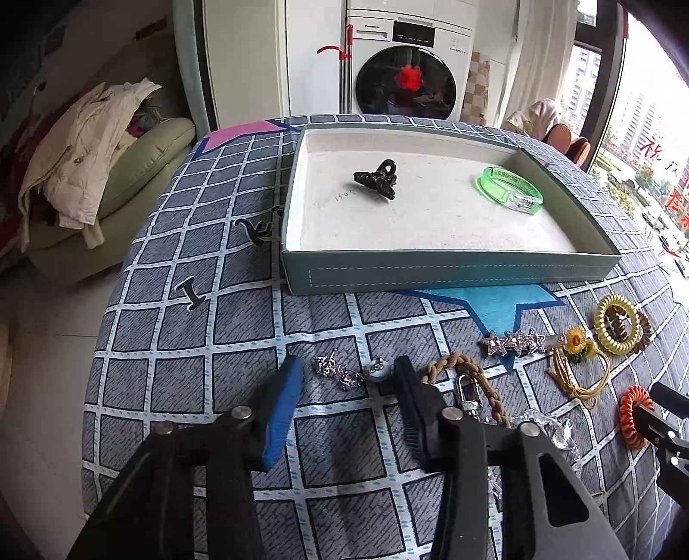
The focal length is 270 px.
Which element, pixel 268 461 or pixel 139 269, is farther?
pixel 139 269

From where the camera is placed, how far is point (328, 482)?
0.095m

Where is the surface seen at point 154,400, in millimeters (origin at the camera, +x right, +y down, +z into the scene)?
(-110, 60, 113)

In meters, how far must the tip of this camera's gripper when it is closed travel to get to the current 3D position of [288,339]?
0.034

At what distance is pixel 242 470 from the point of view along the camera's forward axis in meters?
0.054

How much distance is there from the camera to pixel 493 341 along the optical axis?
0.437 feet

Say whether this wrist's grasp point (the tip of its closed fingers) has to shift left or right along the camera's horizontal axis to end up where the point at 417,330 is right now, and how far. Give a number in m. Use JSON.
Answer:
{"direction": "right", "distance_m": 0.039}

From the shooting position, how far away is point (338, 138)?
10.40 inches

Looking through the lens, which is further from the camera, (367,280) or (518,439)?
(367,280)

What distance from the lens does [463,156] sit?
11.13 inches

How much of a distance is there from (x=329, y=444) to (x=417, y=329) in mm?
76

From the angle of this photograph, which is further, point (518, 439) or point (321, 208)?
point (321, 208)

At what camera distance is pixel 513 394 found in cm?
11.8

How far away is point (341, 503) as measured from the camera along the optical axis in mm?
89

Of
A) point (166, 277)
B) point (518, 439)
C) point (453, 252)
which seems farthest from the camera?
point (166, 277)

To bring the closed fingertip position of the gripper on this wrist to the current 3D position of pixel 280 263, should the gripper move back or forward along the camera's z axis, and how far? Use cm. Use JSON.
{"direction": "forward", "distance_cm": 3.8}

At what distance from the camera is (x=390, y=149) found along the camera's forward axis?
0.908 ft

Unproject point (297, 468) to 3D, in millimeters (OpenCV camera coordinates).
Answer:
(-22, 77, 99)

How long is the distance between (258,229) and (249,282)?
5.2 cm

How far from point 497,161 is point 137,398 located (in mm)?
441

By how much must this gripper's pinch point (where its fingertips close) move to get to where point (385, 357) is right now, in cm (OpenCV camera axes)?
(2.0, -0.3, 0.3)

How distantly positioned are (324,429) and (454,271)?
10.9 cm

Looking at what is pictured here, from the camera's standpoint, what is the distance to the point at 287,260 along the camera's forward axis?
0.429 feet

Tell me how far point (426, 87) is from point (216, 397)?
1.392 meters

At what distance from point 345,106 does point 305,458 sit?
1.162 metres

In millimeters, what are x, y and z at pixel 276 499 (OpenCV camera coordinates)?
(-32, 91, 90)

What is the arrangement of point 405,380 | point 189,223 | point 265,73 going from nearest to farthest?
point 405,380 < point 189,223 < point 265,73
